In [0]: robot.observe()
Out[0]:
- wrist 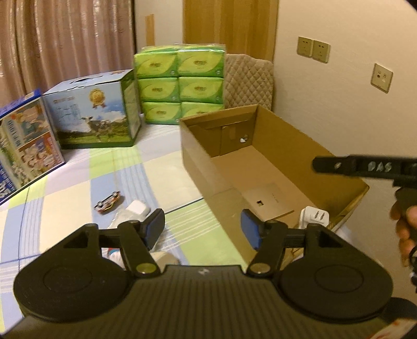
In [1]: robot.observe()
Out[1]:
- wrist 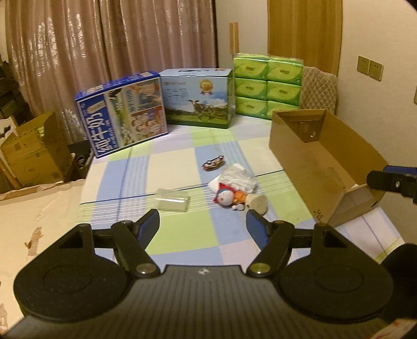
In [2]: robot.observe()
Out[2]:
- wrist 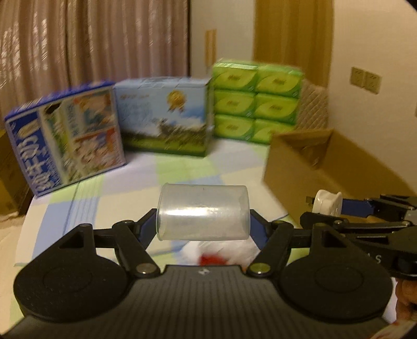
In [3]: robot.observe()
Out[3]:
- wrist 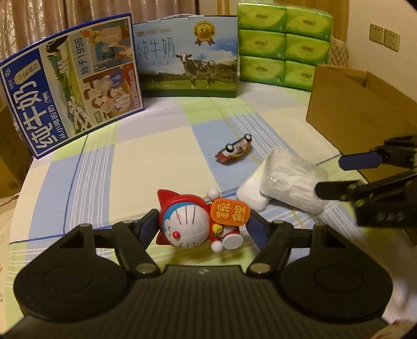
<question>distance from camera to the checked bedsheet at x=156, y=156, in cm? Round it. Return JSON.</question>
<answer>{"estimate_cm": 30}</answer>
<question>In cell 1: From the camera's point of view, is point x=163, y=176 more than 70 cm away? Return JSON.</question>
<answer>{"estimate": false}</answer>
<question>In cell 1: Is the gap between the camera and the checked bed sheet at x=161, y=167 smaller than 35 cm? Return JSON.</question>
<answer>{"estimate": false}</answer>
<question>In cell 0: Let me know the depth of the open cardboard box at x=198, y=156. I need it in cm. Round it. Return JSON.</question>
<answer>{"estimate_cm": 34}</answer>
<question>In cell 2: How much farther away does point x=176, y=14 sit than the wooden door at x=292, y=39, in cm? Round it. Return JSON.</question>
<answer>{"estimate_cm": 46}</answer>
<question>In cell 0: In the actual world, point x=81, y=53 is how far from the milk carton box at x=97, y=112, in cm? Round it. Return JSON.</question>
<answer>{"estimate_cm": 99}</answer>
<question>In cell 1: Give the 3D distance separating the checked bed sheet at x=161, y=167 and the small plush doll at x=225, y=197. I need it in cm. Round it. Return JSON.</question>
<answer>{"estimate_cm": 23}</answer>
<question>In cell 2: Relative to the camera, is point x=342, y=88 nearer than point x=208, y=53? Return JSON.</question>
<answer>{"estimate": true}</answer>
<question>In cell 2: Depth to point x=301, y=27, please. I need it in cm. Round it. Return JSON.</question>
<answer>{"estimate_cm": 60}</answer>
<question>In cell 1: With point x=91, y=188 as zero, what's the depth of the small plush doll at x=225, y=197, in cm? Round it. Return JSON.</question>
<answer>{"estimate_cm": -8}</answer>
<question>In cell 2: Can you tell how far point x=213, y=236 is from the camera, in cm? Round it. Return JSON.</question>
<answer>{"estimate_cm": 13}</answer>
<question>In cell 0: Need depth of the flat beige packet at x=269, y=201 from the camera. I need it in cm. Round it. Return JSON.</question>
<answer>{"estimate_cm": 38}</answer>
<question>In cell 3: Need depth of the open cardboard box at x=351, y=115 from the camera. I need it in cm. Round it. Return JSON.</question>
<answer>{"estimate_cm": 24}</answer>
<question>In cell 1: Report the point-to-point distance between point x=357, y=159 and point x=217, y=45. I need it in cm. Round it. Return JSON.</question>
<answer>{"estimate_cm": 136}</answer>
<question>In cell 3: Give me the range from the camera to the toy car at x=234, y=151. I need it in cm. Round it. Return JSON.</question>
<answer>{"estimate_cm": 26}</answer>
